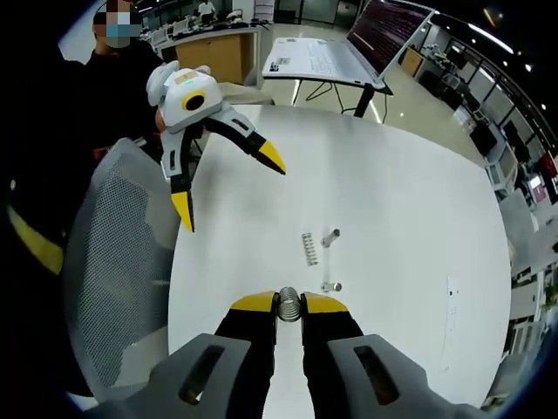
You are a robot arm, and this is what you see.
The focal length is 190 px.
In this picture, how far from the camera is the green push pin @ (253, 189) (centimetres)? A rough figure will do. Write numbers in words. Green push pin not visible.
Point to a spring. (288, 304)
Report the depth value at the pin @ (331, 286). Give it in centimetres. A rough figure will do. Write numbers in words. Twenty-three centimetres.
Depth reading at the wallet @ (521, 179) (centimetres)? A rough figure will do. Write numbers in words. No wallet visible.
